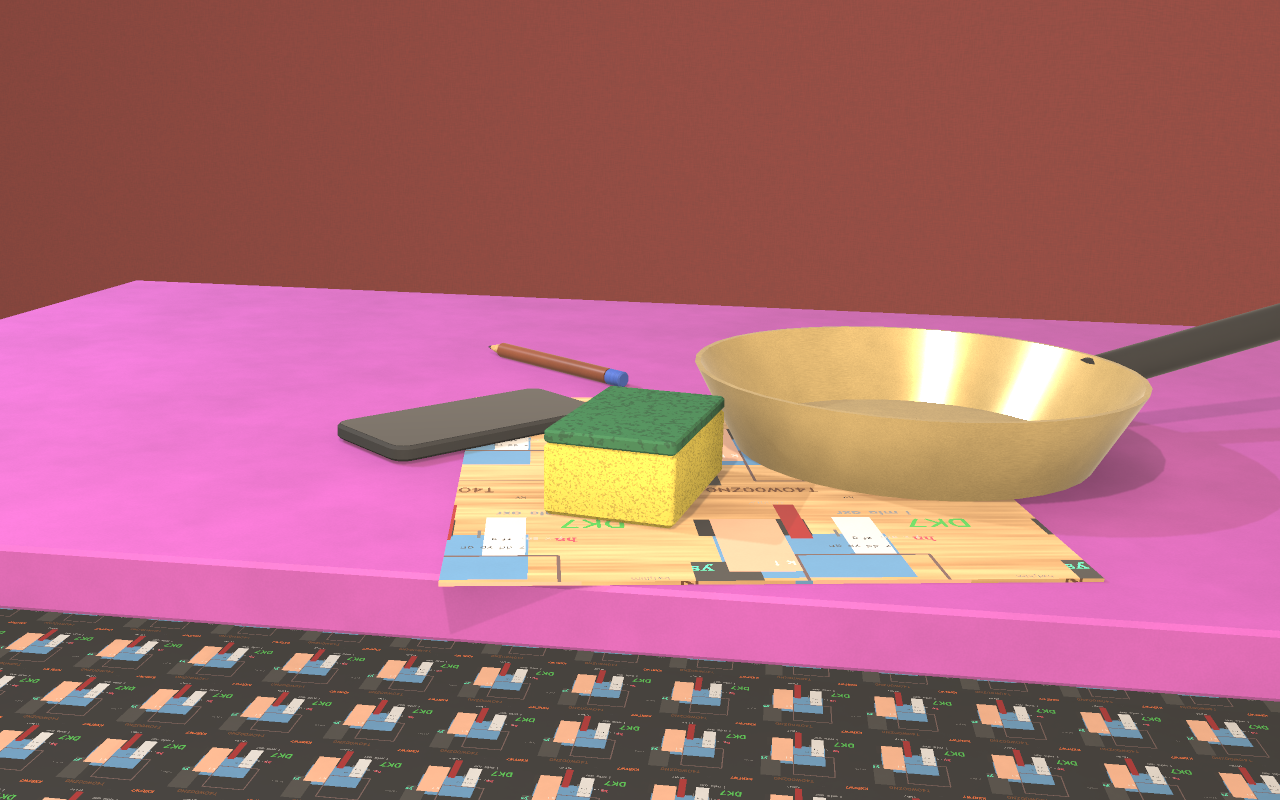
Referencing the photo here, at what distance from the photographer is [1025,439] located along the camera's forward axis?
1.923ft

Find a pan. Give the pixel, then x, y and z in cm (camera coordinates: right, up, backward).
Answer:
(949, 392), at (19.1, 0.5, -78.5)

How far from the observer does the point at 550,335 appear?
0.997 m

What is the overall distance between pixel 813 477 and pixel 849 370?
0.182 m

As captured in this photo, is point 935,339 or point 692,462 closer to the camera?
point 692,462

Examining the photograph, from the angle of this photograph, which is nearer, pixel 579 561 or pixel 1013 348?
pixel 579 561

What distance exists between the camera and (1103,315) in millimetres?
3106

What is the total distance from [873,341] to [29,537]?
1.617ft

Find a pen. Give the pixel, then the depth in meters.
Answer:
(562, 364), 0.861 meters

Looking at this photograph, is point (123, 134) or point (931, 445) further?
point (123, 134)

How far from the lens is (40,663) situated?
234.5cm

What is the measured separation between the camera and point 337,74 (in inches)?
150.21

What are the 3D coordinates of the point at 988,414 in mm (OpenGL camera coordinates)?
(208, -9, -761)

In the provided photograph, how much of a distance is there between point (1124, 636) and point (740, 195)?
2994mm

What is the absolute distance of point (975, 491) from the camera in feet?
1.987

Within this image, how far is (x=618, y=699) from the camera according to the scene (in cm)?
226.3

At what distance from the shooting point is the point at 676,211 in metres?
3.484

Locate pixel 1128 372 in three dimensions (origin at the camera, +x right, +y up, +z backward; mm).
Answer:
(266, 15, -694)

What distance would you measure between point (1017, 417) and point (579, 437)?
31.6 cm
